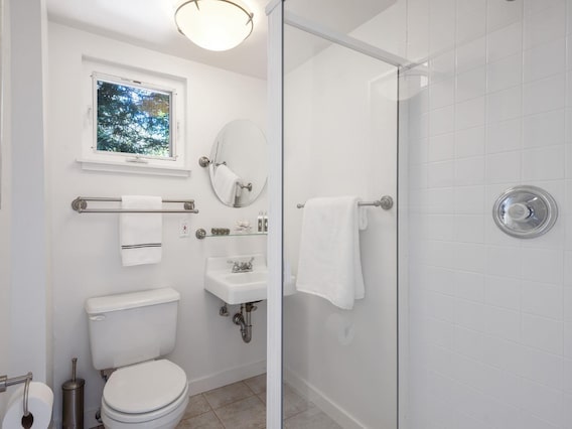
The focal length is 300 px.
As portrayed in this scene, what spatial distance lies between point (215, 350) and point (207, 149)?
146cm

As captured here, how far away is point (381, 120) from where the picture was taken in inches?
51.2

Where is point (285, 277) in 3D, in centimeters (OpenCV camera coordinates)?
(0, 23, 112)

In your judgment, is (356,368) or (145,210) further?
(145,210)

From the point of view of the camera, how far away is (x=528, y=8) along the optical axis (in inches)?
38.2

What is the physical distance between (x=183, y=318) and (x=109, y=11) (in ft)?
6.10

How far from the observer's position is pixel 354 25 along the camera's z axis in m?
1.23

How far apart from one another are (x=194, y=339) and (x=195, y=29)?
191 centimetres

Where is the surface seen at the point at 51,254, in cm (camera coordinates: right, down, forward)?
(-127, 22, 160)

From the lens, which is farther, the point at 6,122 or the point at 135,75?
the point at 135,75

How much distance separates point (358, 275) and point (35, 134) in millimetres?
1429

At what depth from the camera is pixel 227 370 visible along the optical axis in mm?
2228

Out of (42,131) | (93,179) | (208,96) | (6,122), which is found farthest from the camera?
(208,96)

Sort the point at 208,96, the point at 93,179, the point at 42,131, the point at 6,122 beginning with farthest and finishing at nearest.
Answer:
the point at 208,96
the point at 93,179
the point at 42,131
the point at 6,122

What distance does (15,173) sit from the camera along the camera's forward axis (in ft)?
3.79

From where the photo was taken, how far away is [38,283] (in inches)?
46.9

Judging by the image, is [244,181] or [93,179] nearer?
[93,179]

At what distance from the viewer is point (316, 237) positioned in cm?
124

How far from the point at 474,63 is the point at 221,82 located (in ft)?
5.43

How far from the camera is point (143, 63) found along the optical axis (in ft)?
6.27

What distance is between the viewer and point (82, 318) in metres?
1.72

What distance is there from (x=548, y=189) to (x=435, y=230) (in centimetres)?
37

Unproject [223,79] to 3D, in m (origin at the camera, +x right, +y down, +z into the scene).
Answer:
(-0.47, -1.00, 2.22)
